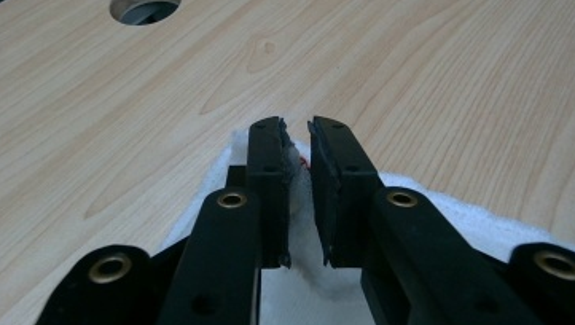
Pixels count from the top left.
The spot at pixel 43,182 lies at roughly 16.4 centimeters from the camera.
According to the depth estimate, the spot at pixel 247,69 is 20.3 centimeters from the camera.
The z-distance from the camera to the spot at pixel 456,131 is 18.4 centimeters.
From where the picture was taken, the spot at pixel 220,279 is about 5.6 centimeters away.
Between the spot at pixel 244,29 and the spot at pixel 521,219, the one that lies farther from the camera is the spot at pixel 244,29.
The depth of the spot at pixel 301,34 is 21.9 centimeters.
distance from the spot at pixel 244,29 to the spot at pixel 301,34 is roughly 3.7 centimeters
